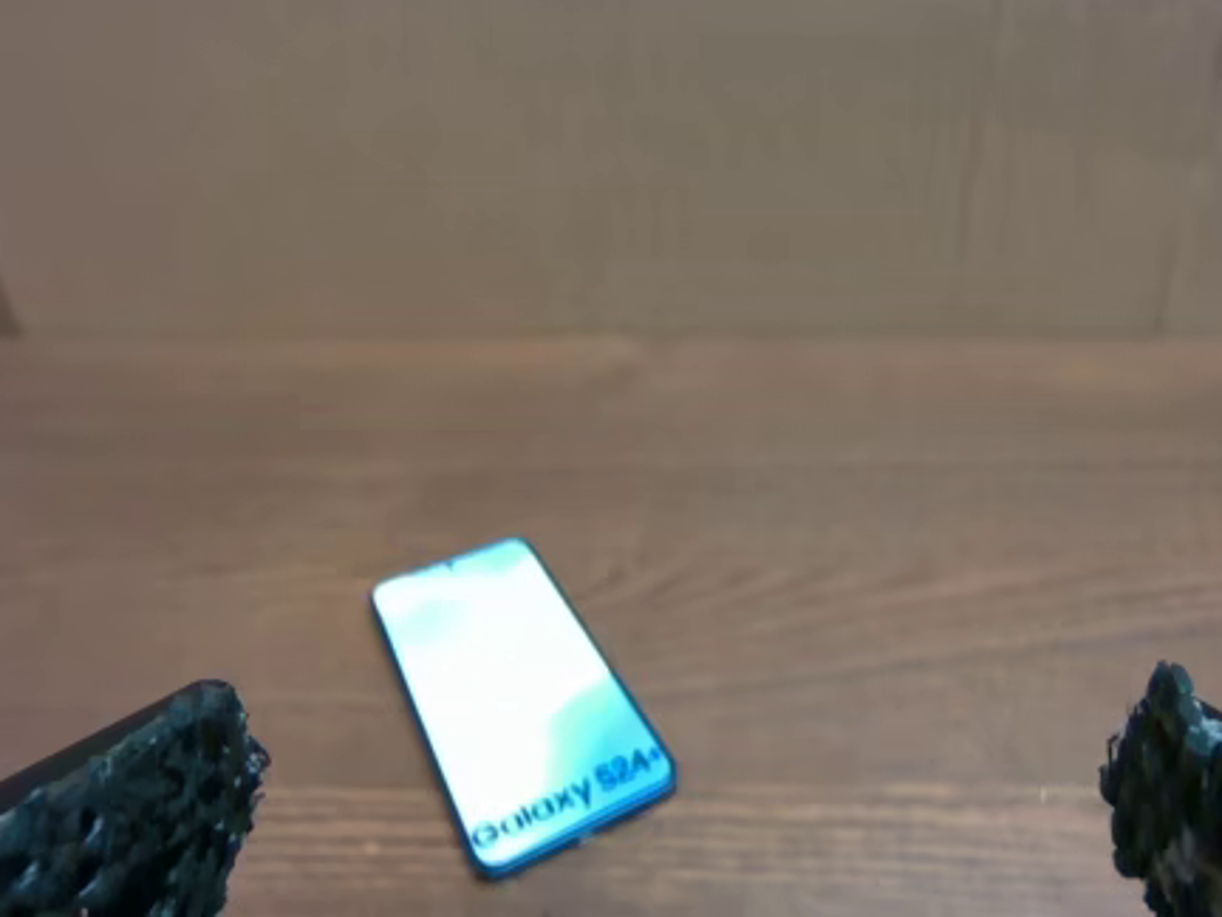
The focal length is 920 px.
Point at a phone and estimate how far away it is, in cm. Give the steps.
Pixel: (544, 742)
Endpoints: (425, 735), (607, 665)
Apparent size = √((607 - 425)² + (735 - 665)²) = 195 px
Actual size ≈ 7.2 cm
Distance = focal length × actual size / apparent size = 920 × 7.2 / 195 = 34.0 cm
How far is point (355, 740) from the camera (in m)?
0.347
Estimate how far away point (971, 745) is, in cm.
34.1
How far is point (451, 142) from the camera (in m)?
0.589
